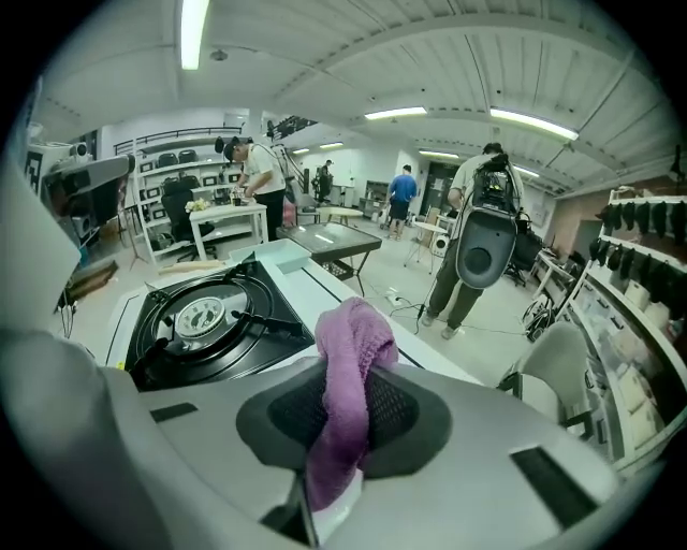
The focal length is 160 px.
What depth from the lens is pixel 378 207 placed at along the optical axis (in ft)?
16.217

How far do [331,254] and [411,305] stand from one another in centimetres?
114.8

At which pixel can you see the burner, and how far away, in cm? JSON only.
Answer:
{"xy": [203, 318], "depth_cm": 16.4}

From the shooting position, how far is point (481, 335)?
1.367m

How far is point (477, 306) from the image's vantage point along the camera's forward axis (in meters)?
1.797

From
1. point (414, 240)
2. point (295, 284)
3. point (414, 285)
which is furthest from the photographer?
point (414, 240)

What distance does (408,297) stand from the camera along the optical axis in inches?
70.24

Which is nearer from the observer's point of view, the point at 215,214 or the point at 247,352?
the point at 247,352

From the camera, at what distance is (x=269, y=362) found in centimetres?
13.3

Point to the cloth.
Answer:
[349, 376]

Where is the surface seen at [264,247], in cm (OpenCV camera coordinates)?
(-26.9, -9.9, 49.4)

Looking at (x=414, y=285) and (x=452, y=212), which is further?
(x=452, y=212)

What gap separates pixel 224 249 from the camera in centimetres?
235.1

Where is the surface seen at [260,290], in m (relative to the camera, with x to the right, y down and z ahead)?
(-0.123, 0.018, 0.214)

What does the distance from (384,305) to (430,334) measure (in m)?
0.526

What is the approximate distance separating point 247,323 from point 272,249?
15.99 inches

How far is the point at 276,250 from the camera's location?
524 mm

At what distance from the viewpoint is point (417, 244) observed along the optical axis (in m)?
3.598

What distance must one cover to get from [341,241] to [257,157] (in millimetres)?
1356
